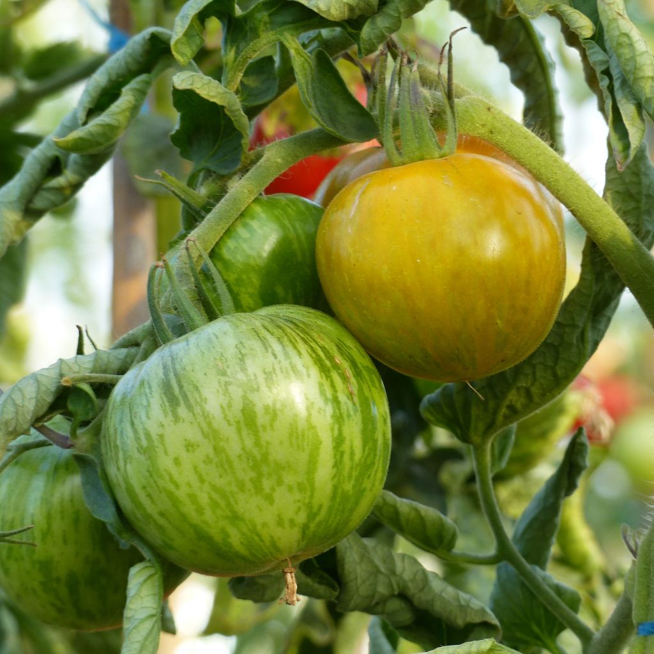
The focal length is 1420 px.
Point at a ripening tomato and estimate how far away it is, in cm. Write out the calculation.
Location: (443, 265)
Edge pixels: (316, 245), (563, 280)
Size in the image = √((563 - 316)² + (280 - 245)²) = 249 px
Real size ≈ 6.2 cm
Distance from the camera = focal length · real size / size in the image = 1420 · 6.2 / 249 = 35.4 cm
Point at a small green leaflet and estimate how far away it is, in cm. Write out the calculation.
Location: (329, 94)
Edge pixels: (286, 36), (364, 140)
Size in the image = √((364 - 286)² + (140 - 36)²) = 130 px
Real size ≈ 3.3 cm
Distance from the camera = focal length · real size / size in the image = 1420 · 3.3 / 130 = 36.0 cm
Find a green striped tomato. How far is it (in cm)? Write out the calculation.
Location: (249, 441)
Edge pixels: (117, 499), (380, 382)
Size in the image = √((380 - 117)² + (499 - 382)²) = 288 px
Real size ≈ 6.7 cm
Distance from the camera = focal length · real size / size in the image = 1420 · 6.7 / 288 = 33.0 cm
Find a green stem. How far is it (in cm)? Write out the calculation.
Location: (513, 550)
Edge pixels: (472, 448), (582, 643)
Size in the image = √((582 - 472)² + (643 - 448)²) = 224 px
Real size ≈ 6.8 cm
Distance from the camera = focal length · real size / size in the image = 1420 · 6.8 / 224 = 43.1 cm
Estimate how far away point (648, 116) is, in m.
0.332
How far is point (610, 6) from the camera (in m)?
0.337
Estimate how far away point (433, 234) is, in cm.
34.3
